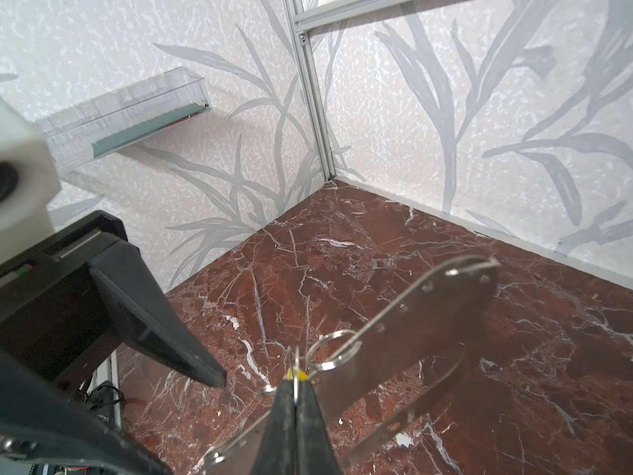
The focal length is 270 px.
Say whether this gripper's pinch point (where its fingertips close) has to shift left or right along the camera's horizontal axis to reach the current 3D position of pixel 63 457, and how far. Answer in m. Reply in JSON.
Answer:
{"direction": "left", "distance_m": 0.094}

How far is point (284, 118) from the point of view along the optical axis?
757mm

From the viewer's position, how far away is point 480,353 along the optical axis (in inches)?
15.52

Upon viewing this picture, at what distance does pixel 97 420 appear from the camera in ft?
0.29

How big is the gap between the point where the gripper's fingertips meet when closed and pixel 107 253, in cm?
10.3

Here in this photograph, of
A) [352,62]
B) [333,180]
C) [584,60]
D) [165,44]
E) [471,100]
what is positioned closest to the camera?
[584,60]

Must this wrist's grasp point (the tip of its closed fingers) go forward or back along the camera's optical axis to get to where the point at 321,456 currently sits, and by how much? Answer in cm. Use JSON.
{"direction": "back", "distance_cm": 3.2}

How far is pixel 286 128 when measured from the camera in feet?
2.53

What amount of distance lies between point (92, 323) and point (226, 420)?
346mm

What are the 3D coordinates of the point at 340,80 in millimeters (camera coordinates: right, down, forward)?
(57, -370, 686)

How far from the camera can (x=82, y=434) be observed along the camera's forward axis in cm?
8.3

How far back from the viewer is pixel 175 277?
28.50 inches

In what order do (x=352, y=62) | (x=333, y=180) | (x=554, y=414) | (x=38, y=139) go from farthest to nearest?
(x=333, y=180) > (x=352, y=62) > (x=554, y=414) > (x=38, y=139)

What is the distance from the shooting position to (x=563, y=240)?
49.2cm

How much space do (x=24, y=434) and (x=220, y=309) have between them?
1.660 feet

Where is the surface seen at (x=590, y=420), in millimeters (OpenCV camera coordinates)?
(299, 188, 323)

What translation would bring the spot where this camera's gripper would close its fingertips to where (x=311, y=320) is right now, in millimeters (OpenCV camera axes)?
(-1, 93, 399)

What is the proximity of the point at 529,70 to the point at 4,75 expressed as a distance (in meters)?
0.84

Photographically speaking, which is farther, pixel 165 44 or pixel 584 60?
pixel 165 44

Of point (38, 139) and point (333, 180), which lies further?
point (333, 180)

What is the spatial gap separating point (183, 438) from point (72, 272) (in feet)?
1.33

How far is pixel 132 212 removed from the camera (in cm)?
60.2

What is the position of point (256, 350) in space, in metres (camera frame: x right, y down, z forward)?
(-0.110, 0.190, 0.471)

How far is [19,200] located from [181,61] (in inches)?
25.07

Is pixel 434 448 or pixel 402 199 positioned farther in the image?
pixel 402 199

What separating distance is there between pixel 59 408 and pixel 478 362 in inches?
17.47

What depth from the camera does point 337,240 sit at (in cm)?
64.0
